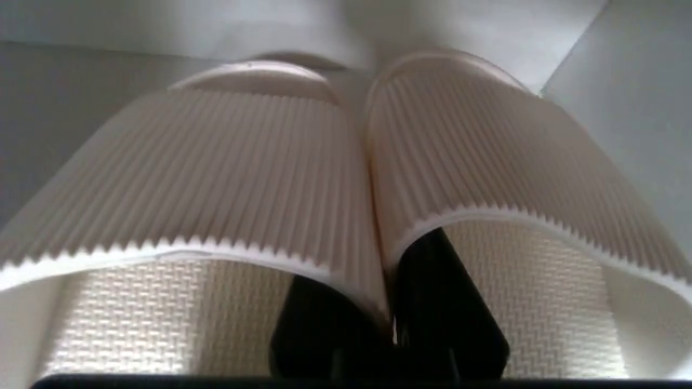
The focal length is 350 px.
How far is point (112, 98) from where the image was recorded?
0.719 ft

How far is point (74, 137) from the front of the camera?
211 mm

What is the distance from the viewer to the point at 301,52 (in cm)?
22.6

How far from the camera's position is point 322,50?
0.733ft

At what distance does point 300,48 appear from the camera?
223mm

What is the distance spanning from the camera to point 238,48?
0.22 m

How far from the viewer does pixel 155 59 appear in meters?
0.22
